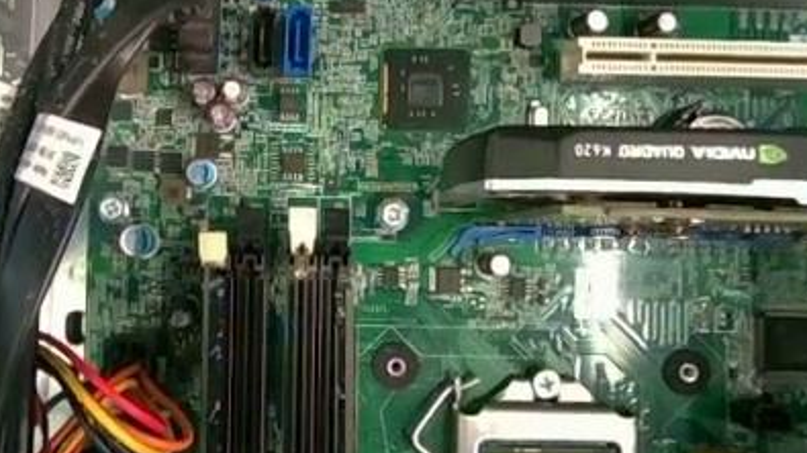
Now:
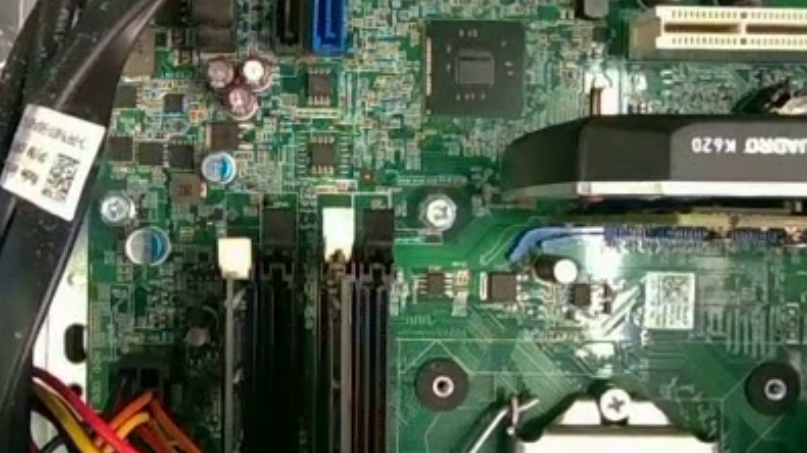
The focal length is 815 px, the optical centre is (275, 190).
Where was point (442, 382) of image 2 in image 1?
[395, 363]
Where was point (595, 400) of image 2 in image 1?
[529, 381]
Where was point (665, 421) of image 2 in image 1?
[590, 399]
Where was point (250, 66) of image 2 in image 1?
[229, 85]
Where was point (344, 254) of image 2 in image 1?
[307, 247]
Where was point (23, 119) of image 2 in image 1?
[35, 124]
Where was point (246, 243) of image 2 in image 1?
[222, 236]
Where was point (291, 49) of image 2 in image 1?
[265, 72]
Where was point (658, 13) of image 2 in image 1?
[581, 43]
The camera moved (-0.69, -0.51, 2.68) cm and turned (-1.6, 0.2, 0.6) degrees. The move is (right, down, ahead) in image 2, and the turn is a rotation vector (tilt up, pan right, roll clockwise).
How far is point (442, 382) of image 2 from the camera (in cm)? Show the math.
Same point in image 1: (395, 363)
Lens distortion: small
Without the rotation = (395, 363) rotated by (1.6, -0.2, -0.6) degrees = (393, 338)
Parallax in x = 393 − 442 = -49 px
Pixels from centre = 393 − 275 = 118 px
Depth = (focal length × move right − pixels from centre × move ahead) ÷ parallax = (815 × (-0.69) − 118 × 2.68) ÷ (-49) = (-562.35 − 316.24) ÷ (-49) = -878.59 ÷ (-49) = 17.9 cm
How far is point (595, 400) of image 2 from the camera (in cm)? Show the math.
Same point in image 1: (529, 381)
Lens distortion: small
Without the rotation = (529, 381) rotated by (1.6, -0.2, -0.6) degrees = (526, 354)
Parallax in x = 526 − 595 = -69 px
Pixels from centre = 526 − 275 = 251 px
Depth = (focal length × move right − pixels from centre × move ahead) ÷ parallax = (815 × (-0.69) − 251 × 2.68) ÷ (-69) = (-562.35 − 672.68) ÷ (-69) = -1235.03 ÷ (-69) = 17.9 cm
